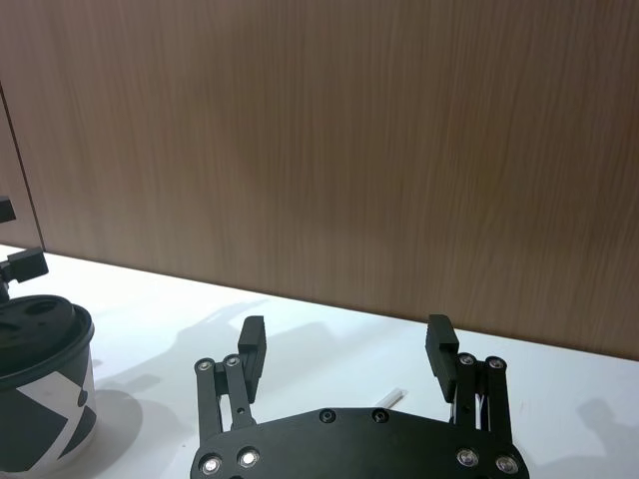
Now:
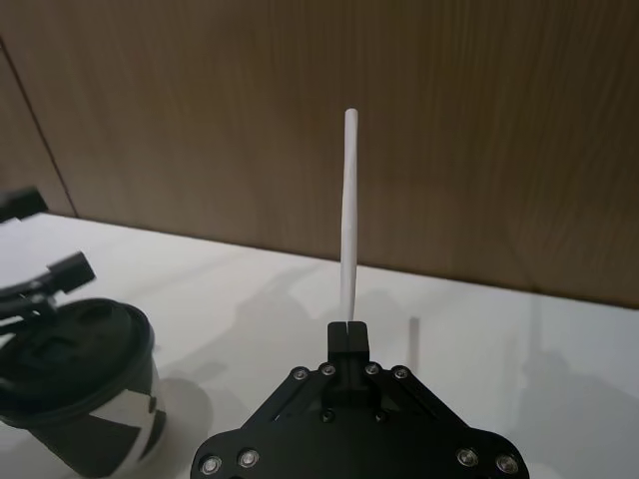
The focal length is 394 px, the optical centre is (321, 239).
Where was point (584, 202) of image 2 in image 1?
[491, 243]
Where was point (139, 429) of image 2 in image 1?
[66, 420]
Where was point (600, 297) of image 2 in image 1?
[515, 333]
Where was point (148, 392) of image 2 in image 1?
[79, 384]
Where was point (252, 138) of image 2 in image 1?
[212, 180]
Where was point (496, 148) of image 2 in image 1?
[416, 194]
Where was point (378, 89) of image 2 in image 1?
[319, 142]
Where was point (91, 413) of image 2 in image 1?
[19, 388]
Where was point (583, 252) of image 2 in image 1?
[496, 290]
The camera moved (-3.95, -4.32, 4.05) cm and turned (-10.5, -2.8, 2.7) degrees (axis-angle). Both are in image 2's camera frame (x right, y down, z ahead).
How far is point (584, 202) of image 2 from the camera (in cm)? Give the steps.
In image 1: (491, 243)
Lens distortion: small
Corrected for the turn = (491, 243) rotated by (10.5, 2.8, -2.7) degrees = (516, 160)
Shift in x = 516 - 584 = -68 px
Pixels from centre = 516 - 321 = 195 px
Depth = (focal length · move right - pixels from centre · move ahead) / shift = (394 · (-3.95) - 195 · 4.05) / (-68) = (-1556.3 - 789.75) / (-68) = -2346.05 / (-68) = 34.5 cm
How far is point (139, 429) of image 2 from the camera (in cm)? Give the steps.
In image 1: (66, 420)
Lens distortion: small
Corrected for the turn = (66, 420) rotated by (10.5, 2.8, -2.7) degrees = (114, 345)
Shift in y = 345 - 429 = -84 px
Pixels from centre = 345 - 239 = 106 px
Depth = (focal length · move down - pixels from centre · move ahead) / shift = (394 · (-4.32) - 106 · 4.05) / (-84) = (-1702.08 - 429.3) / (-84) = -2131.38 / (-84) = 25.4 cm
